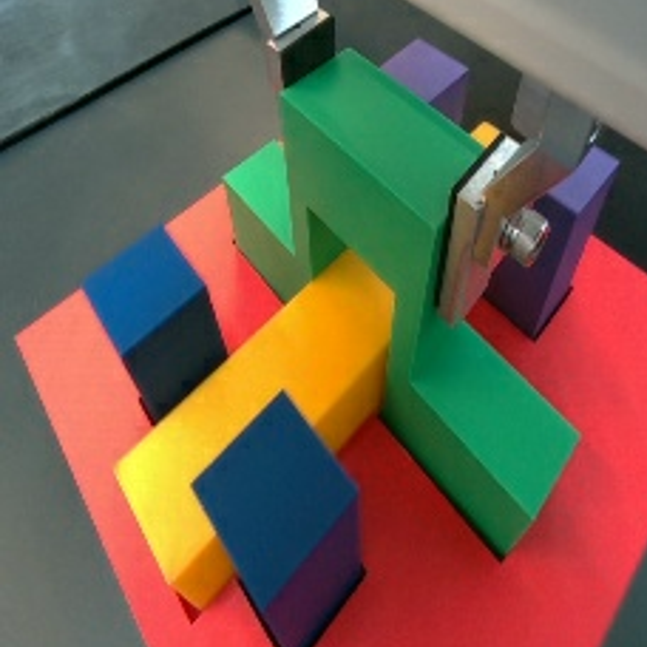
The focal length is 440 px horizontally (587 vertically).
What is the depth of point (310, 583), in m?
0.113
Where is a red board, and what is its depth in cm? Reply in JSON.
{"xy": [637, 370], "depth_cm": 18.5}
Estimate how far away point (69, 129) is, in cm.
36.3
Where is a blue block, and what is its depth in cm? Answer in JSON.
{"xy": [285, 509], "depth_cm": 10.7}
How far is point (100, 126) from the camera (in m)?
0.365
